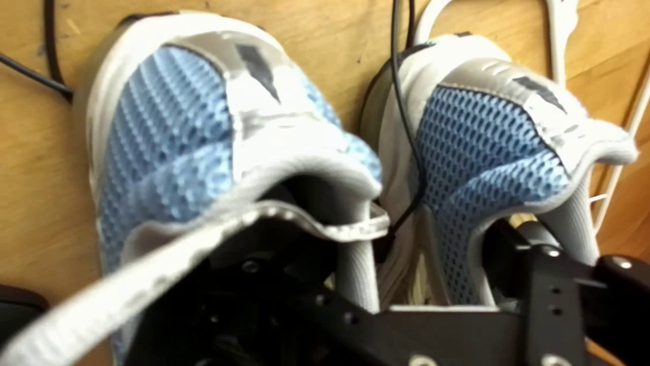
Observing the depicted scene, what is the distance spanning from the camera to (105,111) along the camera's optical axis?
0.383 feet

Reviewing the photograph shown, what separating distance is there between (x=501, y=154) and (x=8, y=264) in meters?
0.210

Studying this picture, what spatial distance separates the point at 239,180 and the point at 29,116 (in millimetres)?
110

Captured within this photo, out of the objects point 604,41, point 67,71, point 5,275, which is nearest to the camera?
point 67,71

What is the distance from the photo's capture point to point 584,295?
0.369ft

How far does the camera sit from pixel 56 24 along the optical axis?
0.435ft

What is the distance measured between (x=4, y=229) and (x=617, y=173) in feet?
1.454

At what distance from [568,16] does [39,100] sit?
285mm

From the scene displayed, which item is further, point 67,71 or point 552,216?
point 552,216

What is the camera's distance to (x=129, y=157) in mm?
102

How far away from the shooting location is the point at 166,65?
0.108 m

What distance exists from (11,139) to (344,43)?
144 millimetres

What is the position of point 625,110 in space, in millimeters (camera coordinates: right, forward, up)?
(251, 314, 63)

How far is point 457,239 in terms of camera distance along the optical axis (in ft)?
0.515

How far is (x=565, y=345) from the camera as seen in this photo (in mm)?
72

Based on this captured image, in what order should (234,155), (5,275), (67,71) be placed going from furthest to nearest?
(5,275)
(67,71)
(234,155)

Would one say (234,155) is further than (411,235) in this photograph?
No

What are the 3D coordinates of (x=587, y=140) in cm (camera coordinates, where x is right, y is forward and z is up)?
(8.8, 12.7, 1.5)

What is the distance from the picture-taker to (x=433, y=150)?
0.160 meters

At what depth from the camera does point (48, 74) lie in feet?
0.453

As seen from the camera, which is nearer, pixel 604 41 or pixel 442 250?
pixel 442 250

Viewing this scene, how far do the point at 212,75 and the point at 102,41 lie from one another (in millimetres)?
67

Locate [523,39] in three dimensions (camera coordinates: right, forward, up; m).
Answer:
(0.121, 0.230, 0.090)
